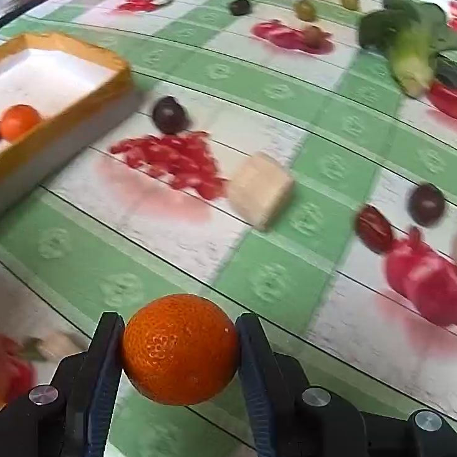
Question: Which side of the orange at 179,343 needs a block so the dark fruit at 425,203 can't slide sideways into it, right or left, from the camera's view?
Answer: right

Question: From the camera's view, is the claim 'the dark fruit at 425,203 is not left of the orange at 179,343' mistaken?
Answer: no

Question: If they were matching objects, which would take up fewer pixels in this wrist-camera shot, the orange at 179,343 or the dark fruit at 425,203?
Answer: the dark fruit

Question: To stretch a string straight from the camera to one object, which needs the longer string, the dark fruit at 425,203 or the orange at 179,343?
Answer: the dark fruit

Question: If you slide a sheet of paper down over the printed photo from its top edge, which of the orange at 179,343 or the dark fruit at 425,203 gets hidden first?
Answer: the dark fruit

